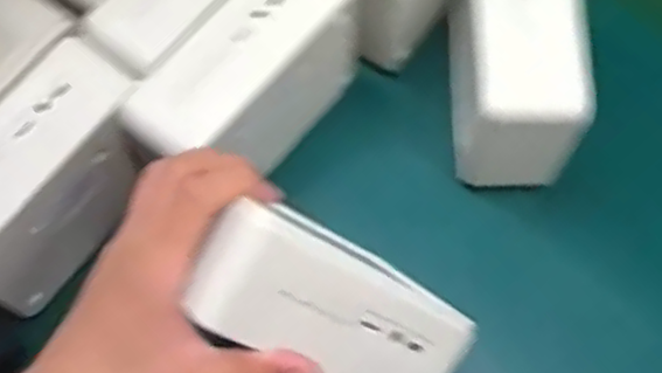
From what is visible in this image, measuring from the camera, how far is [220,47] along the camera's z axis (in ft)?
1.408

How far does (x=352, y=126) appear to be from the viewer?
20.89 inches

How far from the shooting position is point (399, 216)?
21.72 inches

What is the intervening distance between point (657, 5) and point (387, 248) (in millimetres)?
241

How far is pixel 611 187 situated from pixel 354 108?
18.1 centimetres

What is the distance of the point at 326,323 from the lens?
1.142 ft

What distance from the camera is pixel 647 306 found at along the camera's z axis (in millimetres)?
526

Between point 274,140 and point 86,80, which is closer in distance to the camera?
point 86,80

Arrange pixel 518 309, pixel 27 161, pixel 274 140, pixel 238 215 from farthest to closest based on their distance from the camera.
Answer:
pixel 518 309
pixel 274 140
pixel 27 161
pixel 238 215

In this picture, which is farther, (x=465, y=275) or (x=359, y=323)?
(x=465, y=275)

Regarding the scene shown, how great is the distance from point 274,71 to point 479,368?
0.264m

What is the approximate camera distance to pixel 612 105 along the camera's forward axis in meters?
0.525

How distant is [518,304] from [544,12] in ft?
0.703

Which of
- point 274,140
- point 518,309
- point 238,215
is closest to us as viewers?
point 238,215

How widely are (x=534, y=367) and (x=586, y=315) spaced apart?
0.051 m

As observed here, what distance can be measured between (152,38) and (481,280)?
27.9 centimetres

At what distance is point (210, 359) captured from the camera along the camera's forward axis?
0.335 meters

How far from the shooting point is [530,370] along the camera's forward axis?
21.43 inches

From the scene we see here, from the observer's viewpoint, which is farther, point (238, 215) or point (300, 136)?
point (300, 136)

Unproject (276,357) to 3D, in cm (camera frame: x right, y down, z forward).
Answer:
(-2.3, 7.2, 33.2)

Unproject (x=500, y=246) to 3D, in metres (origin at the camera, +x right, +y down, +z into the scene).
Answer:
(0.118, 0.041, 0.551)

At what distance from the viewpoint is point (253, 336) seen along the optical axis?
1.095 ft

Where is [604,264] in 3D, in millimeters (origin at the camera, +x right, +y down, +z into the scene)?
(185, 53, 536)
